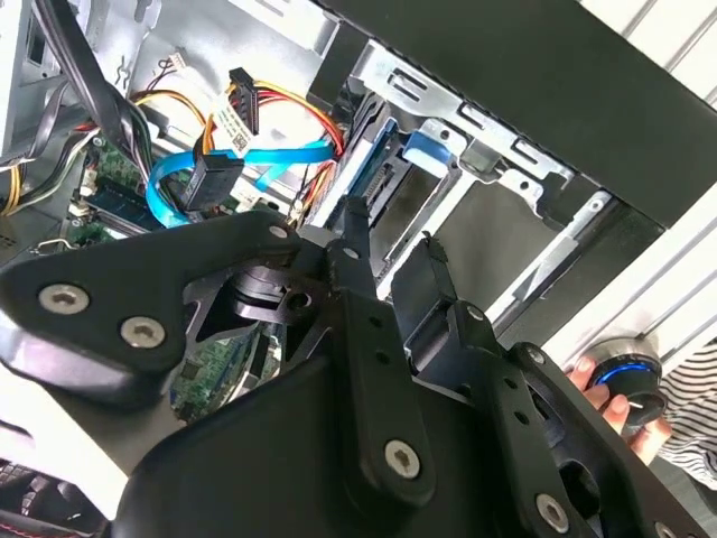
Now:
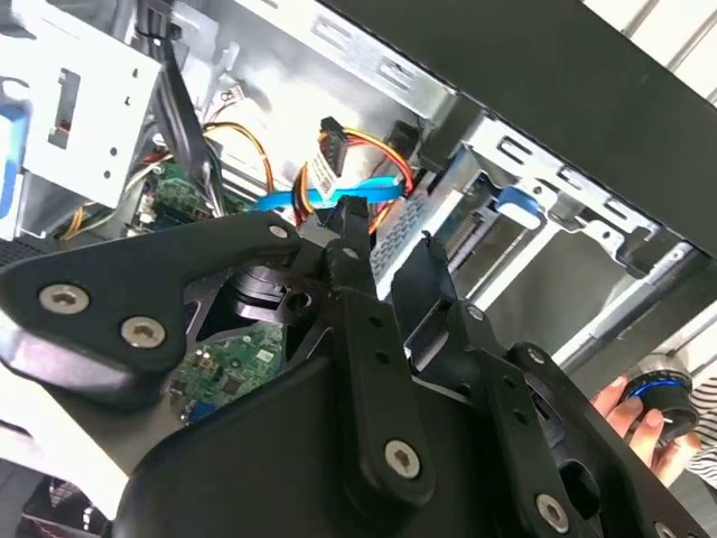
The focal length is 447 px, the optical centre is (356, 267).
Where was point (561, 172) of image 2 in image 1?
[461, 109]
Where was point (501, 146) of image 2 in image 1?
[394, 81]
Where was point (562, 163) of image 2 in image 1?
[460, 98]
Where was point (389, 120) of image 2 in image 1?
hidden
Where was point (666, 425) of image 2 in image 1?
[634, 410]
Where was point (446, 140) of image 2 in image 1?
[334, 75]
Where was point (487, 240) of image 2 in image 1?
[401, 193]
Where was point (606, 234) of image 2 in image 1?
[524, 185]
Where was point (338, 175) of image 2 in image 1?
[255, 132]
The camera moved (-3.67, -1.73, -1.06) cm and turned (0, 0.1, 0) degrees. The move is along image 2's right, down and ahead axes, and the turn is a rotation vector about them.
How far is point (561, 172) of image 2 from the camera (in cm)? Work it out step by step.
Same point in image 1: (461, 109)
Lens distortion: small
Corrected for the turn = (461, 109) rotated by (0, -0.1, 0) degrees = (460, 109)
Disparity in x = 460 − 561 = -101 px
Pixels from centre = 460 − 356 = 104 px
Depth = (focal length × move right − pixels from centre × move ahead) ÷ disparity = (447 × (-3.67) − 104 × (-1.06)) ÷ (-101) = (-1640.49 − (-110.24)) ÷ (-101) = -1530.25 ÷ (-101) = 15.2 cm
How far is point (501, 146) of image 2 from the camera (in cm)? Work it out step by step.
Same point in image 1: (394, 81)
Lens distortion: small
Corrected for the turn = (394, 81) rotated by (0, -0.1, 0) degrees = (393, 81)
Disparity in x = 393 − 501 = -108 px
Pixels from centre = 393 − 356 = 37 px
Depth = (focal length × move right − pixels from centre × move ahead) ÷ disparity = (447 × (-3.67) − 37 × (-1.06)) ÷ (-108) = (-1640.49 − (-39.22)) ÷ (-108) = -1601.27 ÷ (-108) = 14.8 cm
